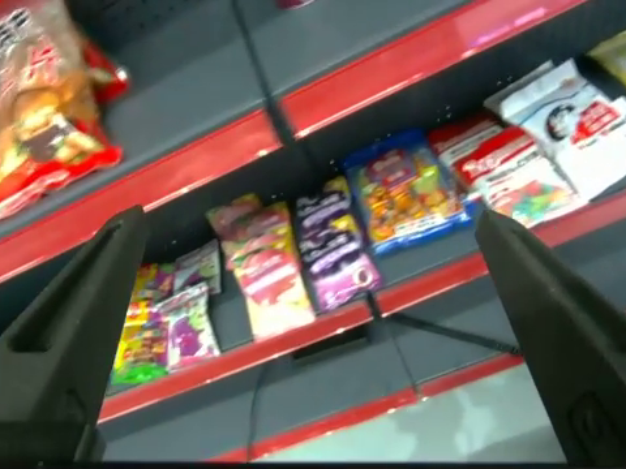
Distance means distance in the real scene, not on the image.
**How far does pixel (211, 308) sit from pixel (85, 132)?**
Best guess: 443 millimeters.

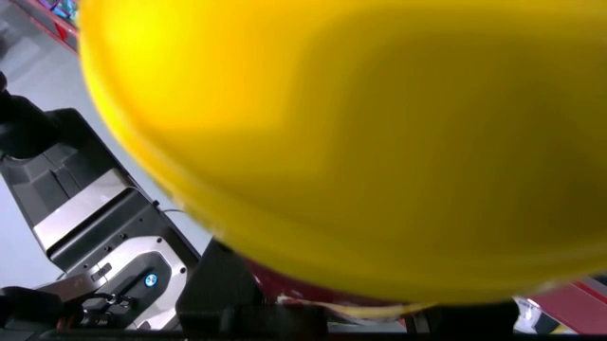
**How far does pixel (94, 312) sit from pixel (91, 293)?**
Best guess: 32 millimeters.

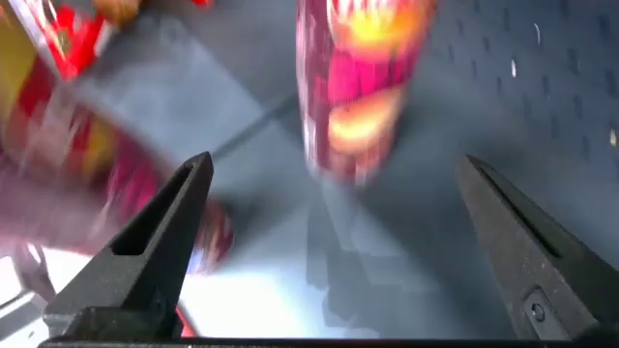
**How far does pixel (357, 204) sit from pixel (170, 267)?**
Best guess: 161 millimeters.

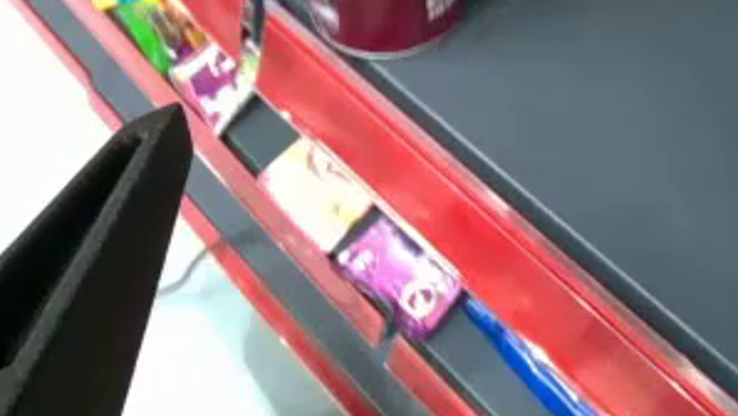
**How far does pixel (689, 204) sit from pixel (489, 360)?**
Best guess: 417 millimeters.

